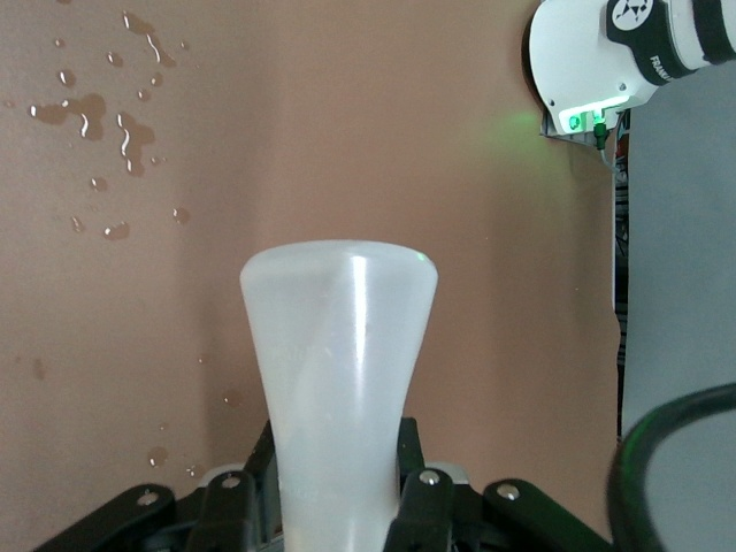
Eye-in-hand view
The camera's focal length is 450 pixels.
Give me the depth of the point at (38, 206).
About 26 centimeters.
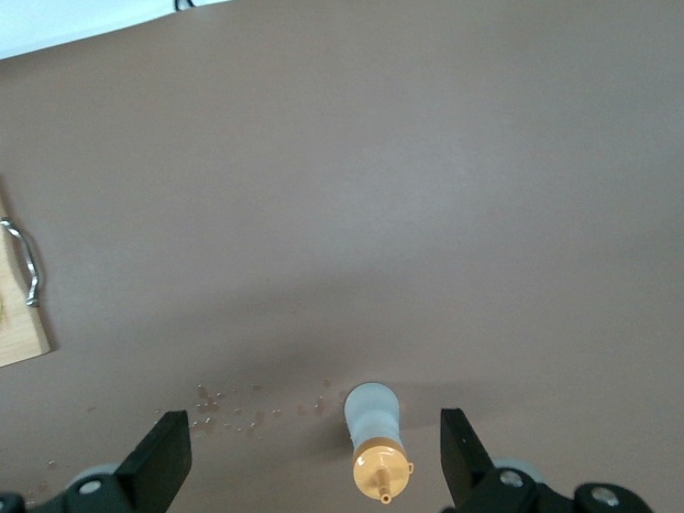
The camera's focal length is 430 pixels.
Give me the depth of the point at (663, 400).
About 55 centimeters.
